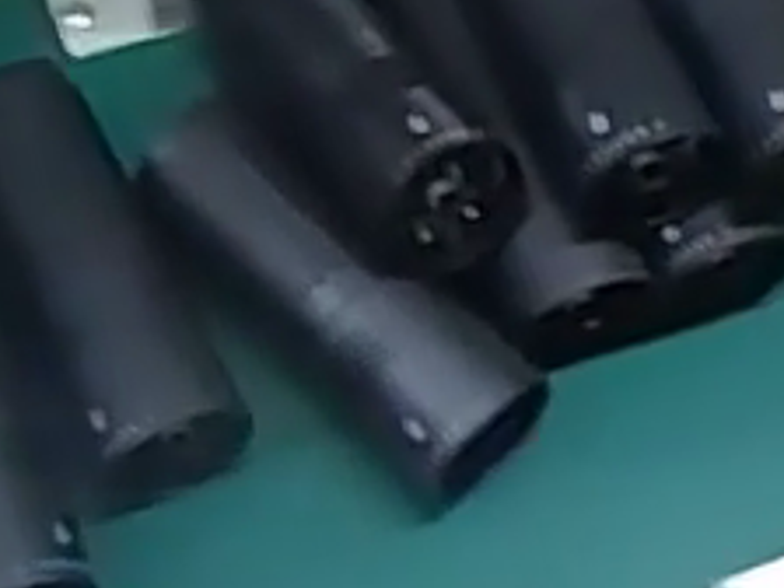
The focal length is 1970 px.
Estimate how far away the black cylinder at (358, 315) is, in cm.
69.9
